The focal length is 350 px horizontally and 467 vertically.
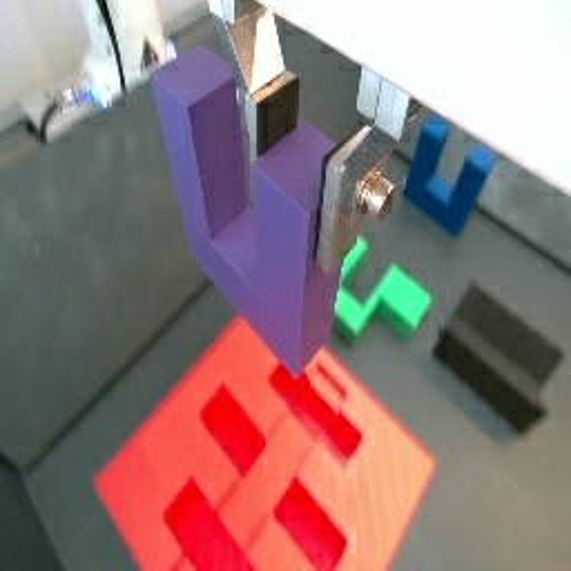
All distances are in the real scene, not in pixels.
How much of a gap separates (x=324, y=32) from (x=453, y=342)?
39.3 cm

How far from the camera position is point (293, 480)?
337 mm

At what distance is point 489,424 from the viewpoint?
407 mm

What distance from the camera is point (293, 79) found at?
14.0 centimetres

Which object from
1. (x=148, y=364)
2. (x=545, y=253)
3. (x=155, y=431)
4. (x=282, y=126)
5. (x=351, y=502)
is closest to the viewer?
(x=282, y=126)

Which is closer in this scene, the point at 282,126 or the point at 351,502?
the point at 282,126

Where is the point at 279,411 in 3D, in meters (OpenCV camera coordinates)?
(0.001, 0.094, 0.356)

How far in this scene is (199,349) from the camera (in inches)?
17.61

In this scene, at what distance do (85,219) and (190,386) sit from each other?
0.621 feet

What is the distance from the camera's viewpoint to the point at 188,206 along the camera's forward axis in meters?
0.212

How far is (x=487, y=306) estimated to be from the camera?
44.6 centimetres

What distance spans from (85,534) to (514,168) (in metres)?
0.676

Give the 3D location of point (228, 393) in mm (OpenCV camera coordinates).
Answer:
(-53, 83, 368)

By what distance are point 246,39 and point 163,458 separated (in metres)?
0.297

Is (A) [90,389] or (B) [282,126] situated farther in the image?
(A) [90,389]

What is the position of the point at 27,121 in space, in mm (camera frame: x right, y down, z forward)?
(-497, -247, 685)

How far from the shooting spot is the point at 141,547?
11.78 inches

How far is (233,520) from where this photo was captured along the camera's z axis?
0.318 meters

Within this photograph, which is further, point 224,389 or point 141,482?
point 224,389

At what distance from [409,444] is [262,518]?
0.152 meters

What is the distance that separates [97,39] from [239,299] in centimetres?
47.8

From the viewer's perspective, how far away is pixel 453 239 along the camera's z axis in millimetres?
538

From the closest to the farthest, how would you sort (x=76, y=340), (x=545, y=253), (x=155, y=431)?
1. (x=155, y=431)
2. (x=76, y=340)
3. (x=545, y=253)
